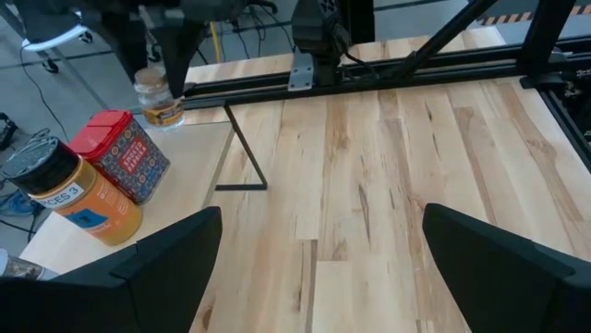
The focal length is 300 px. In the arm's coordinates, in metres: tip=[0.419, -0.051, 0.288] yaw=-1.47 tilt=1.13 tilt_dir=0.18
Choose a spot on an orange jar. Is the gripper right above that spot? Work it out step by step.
Orange jar: pixel (60, 180)
Going straight down, the gripper lands: below the picture
Offset right in the picture ≈ -0.208 m
Offset up in the picture ≈ 0.094 m
Picture right, in the arm's axes = (cos(yaw), sin(yaw)) = (cos(-1.47), sin(-1.47)) = (0.101, -0.995)
Picture up, in the arm's axes = (-sin(yaw), cos(yaw)) = (0.995, 0.101)
Move = offset right × picture right + offset up × picture up = -0.208 × (0.101, -0.995) + 0.094 × (0.995, 0.101) = (0.073, 0.216) m
New position = tip + move = (0.419, -0.051) + (0.073, 0.216) = (0.492, 0.165) m
Distance to move = √(0.073² + 0.216²) = 0.228 m
Lined up (within 0.02 m)? 0.228 ≥ 0.02, so no
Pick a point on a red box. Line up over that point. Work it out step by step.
Red box: pixel (114, 143)
Going straight down, the gripper lands: below the picture
Offset right in the picture ≈ -0.198 m
Offset up in the picture ≈ 0.153 m
Picture right, in the arm's axes = (cos(yaw), sin(yaw)) = (cos(-1.47), sin(-1.47)) = (0.101, -0.995)
Picture up, in the arm's axes = (-sin(yaw), cos(yaw)) = (0.995, 0.101)
Move = offset right × picture right + offset up × picture up = -0.198 × (0.101, -0.995) + 0.153 × (0.995, 0.101) = (0.132, 0.212) m
New position = tip + move = (0.419, -0.051) + (0.132, 0.212) = (0.551, 0.161) m
Distance to move = √(0.132² + 0.212²) = 0.250 m
Lined up before the move (within 0.02 m)? 0.250 ≥ 0.02, so no
